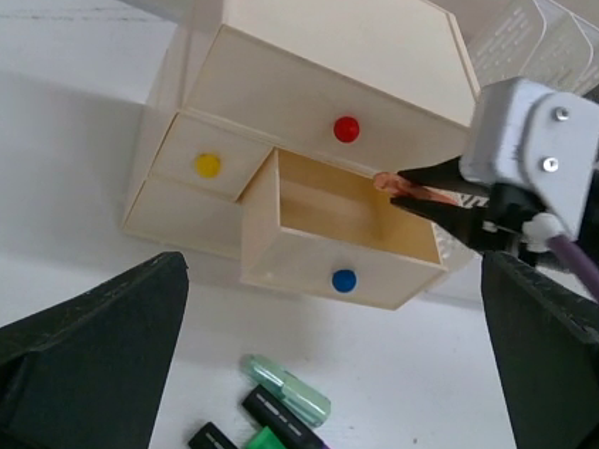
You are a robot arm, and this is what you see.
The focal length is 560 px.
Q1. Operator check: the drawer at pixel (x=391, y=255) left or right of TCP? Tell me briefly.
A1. That's right.

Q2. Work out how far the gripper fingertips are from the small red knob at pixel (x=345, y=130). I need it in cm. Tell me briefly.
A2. 26.0 cm away.

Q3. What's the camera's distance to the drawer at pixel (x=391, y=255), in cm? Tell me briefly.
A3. Roughly 42.0 cm.

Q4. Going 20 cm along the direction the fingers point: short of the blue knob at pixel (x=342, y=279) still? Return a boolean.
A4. False

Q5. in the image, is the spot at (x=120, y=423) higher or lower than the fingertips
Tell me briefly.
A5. The spot at (x=120, y=423) is lower in the image.

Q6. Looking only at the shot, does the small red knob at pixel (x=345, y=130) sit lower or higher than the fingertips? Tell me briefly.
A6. In the shot, the small red knob at pixel (x=345, y=130) appears higher than the fingertips.

